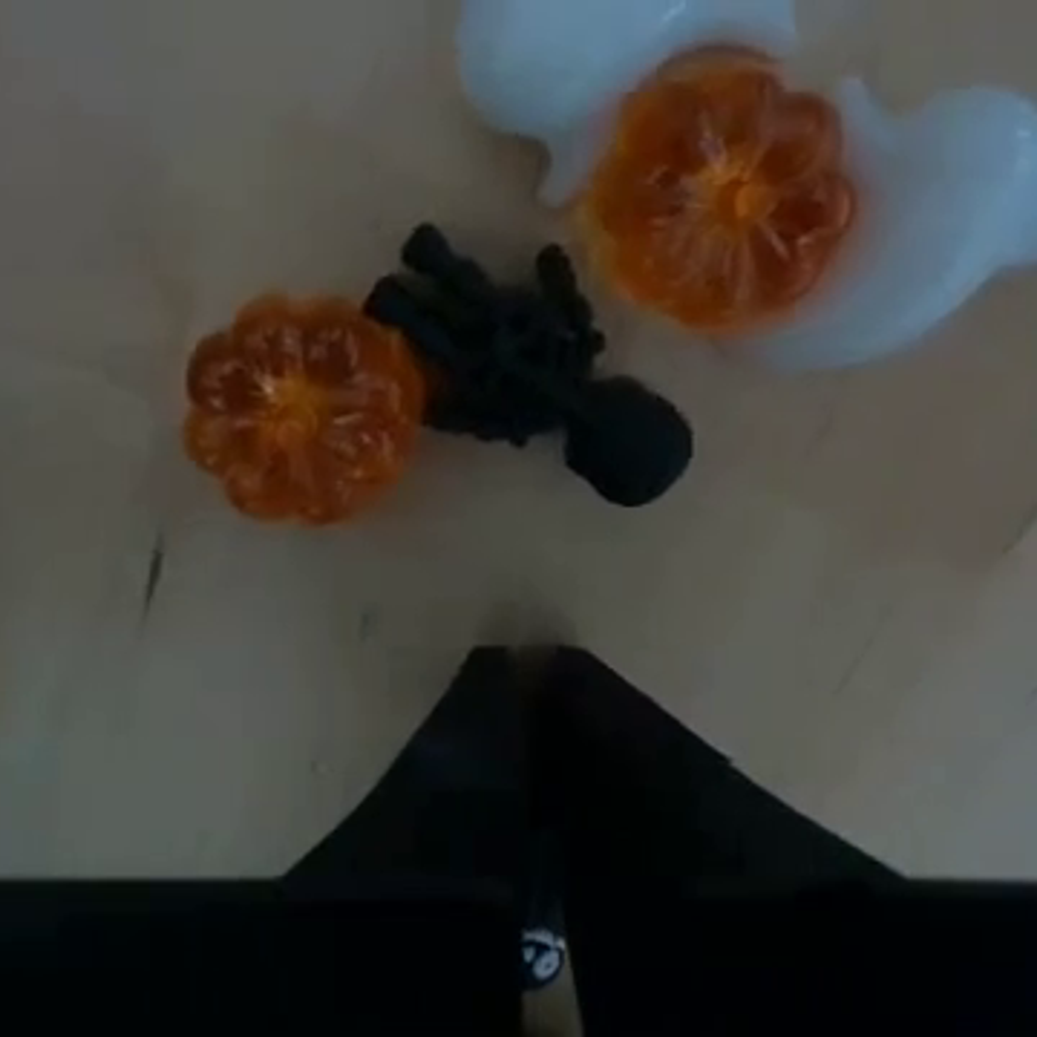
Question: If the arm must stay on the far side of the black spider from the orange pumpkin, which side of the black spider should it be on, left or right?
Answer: right

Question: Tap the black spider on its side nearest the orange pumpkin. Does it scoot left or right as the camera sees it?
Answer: right

